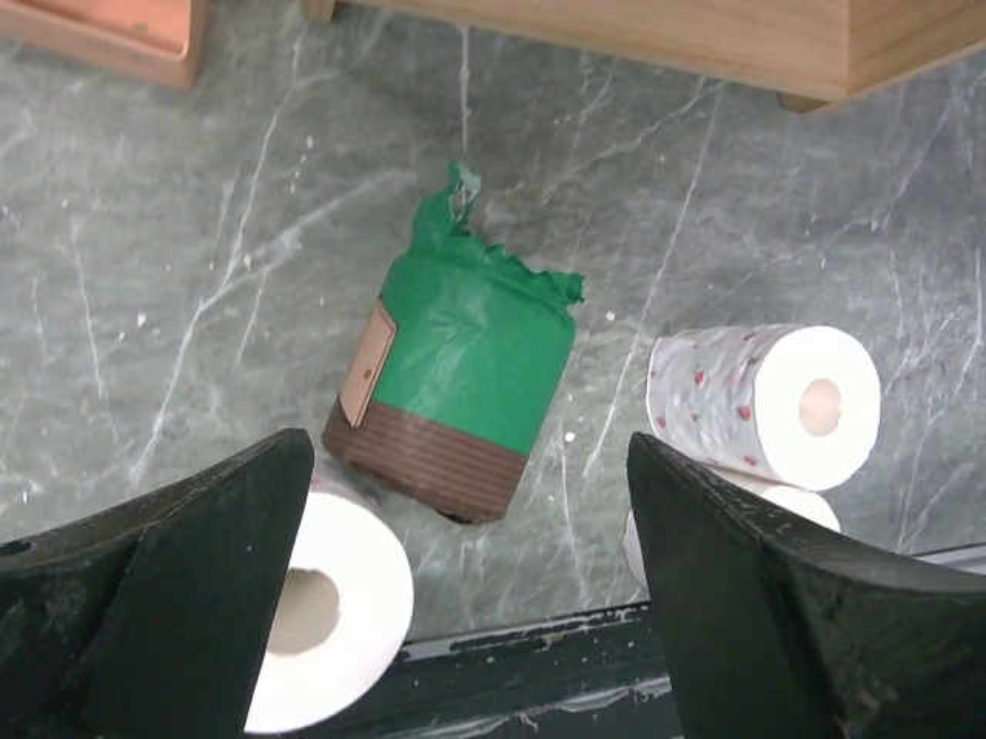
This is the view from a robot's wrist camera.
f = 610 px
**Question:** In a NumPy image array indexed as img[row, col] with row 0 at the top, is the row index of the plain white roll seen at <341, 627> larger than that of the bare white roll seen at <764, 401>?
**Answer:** yes

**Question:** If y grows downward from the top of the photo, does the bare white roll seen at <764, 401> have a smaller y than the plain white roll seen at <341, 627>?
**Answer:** yes

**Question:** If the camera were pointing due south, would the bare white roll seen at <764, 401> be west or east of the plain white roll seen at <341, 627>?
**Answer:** west

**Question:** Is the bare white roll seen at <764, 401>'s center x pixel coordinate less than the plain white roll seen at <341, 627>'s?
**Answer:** no

